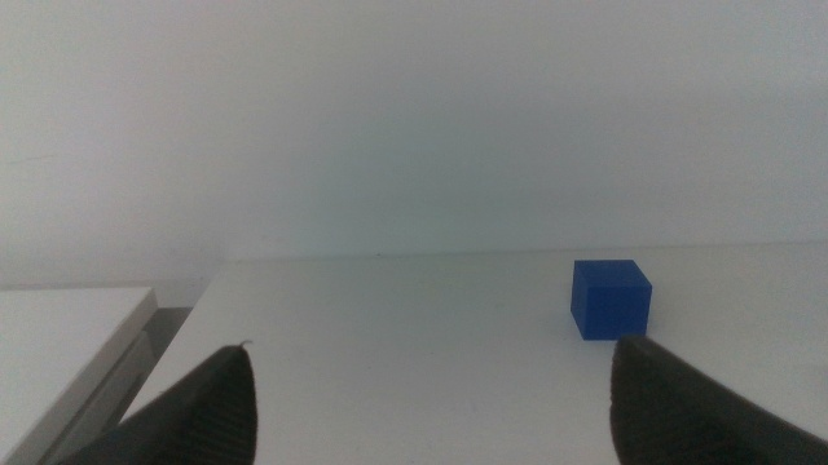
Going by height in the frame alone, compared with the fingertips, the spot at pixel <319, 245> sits higher.
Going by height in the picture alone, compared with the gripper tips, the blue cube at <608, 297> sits higher.
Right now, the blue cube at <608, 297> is 37.5 cm from the gripper tips.
